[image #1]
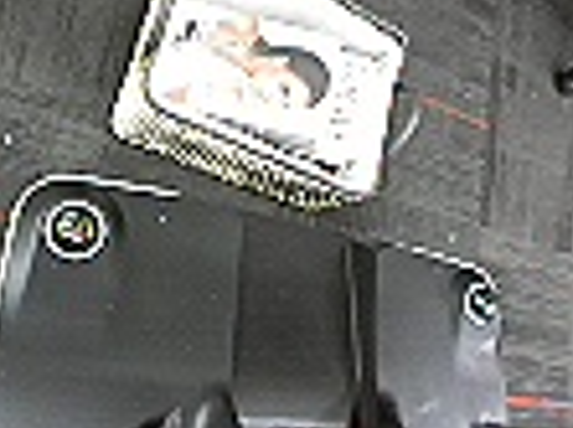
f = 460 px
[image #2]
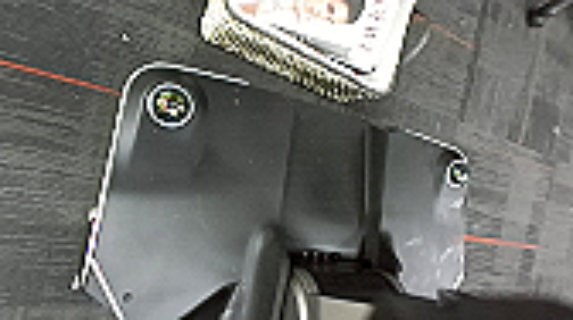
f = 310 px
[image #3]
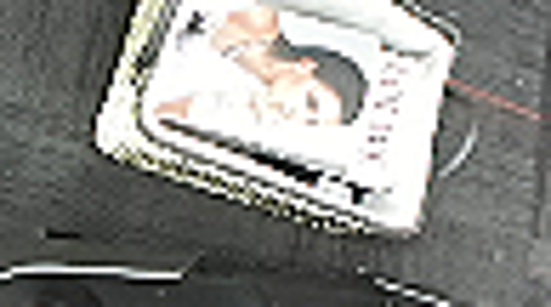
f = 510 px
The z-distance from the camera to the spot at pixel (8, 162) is 22.6 inches.
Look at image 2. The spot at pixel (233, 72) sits 27.0 inches from the camera.
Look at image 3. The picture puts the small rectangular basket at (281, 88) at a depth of 24.2 inches.
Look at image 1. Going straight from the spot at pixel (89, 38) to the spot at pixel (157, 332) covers 19.9 inches.
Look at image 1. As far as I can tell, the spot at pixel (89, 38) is 27.7 inches from the camera.
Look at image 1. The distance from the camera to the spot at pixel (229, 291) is 19.0 inches.
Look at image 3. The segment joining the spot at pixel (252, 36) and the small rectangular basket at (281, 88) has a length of 2.9 inches.
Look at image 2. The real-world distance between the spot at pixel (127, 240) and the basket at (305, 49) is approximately 16.9 inches.
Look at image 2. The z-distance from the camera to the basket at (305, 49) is 22.1 inches.
